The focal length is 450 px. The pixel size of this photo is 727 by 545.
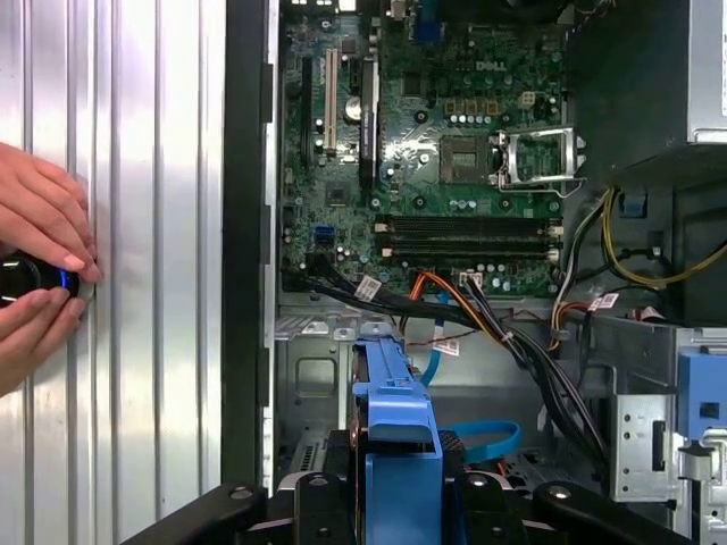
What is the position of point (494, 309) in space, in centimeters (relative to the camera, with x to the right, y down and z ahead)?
(12.0, 2.9, 40.5)

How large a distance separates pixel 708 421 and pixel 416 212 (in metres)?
0.248

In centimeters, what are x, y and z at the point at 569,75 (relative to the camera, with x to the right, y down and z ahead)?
(18.6, -18.0, 39.7)

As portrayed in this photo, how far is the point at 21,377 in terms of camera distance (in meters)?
0.371

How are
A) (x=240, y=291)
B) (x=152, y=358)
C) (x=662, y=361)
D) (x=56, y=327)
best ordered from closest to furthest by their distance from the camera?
(x=240, y=291)
(x=662, y=361)
(x=56, y=327)
(x=152, y=358)

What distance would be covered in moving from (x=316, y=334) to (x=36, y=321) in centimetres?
25.9

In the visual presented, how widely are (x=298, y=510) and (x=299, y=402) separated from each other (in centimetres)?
31.4

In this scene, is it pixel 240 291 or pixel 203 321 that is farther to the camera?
pixel 203 321

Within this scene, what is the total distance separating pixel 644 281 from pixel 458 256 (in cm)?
14.8

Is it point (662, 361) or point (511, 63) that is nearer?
point (662, 361)

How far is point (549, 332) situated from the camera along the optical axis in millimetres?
404

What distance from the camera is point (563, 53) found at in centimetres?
39.7

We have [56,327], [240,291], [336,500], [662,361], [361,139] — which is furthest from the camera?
[56,327]

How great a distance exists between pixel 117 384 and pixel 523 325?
375 mm

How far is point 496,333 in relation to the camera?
1.115ft

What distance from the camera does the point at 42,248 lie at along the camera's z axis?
36.0 centimetres

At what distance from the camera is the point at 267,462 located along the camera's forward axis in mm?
244

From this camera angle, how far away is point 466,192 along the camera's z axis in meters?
0.397

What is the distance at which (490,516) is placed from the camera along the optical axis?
0.318 ft

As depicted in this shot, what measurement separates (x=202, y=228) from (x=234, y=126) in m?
0.194

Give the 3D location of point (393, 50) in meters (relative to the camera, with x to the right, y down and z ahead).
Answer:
(0.029, -0.200, 0.395)

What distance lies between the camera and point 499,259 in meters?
0.390

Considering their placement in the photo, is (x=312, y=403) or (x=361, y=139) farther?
(x=312, y=403)
